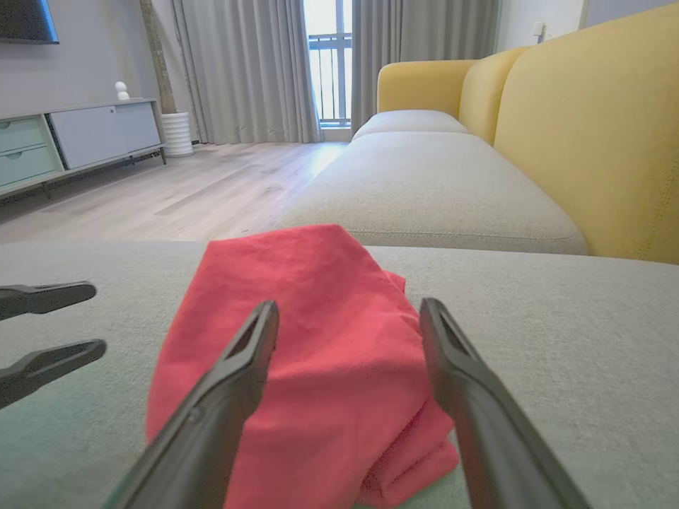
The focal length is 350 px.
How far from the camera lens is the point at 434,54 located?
127.89 inches

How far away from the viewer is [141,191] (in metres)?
2.24

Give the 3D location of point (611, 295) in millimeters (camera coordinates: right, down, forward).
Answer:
(252, 38, 312)

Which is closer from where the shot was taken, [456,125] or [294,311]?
[294,311]

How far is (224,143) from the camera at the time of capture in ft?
12.54

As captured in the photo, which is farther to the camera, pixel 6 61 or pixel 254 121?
pixel 254 121

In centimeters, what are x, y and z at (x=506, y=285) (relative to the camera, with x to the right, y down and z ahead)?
(16.1, 3.0, 33.2)

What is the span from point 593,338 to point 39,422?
0.39 m

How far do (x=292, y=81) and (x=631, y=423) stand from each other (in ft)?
12.78

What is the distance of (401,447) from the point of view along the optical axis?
0.495 ft

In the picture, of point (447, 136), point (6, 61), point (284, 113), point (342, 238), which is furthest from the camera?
point (284, 113)

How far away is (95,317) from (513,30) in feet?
9.99

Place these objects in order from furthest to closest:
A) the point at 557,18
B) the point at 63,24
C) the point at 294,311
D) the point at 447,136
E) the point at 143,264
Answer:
the point at 63,24, the point at 557,18, the point at 447,136, the point at 143,264, the point at 294,311

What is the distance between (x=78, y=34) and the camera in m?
2.54

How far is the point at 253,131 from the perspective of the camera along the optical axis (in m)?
3.83

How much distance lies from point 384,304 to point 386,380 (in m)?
0.04

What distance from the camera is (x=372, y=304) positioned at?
0.18 m

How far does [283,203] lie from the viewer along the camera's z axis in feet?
6.16

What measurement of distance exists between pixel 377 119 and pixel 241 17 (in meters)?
2.29

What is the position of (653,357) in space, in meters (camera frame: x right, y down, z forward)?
(0.226, 0.073, 0.236)

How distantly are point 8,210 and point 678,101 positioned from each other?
9.320 feet

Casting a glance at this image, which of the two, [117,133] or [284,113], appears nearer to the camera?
[117,133]

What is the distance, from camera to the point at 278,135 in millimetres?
3808
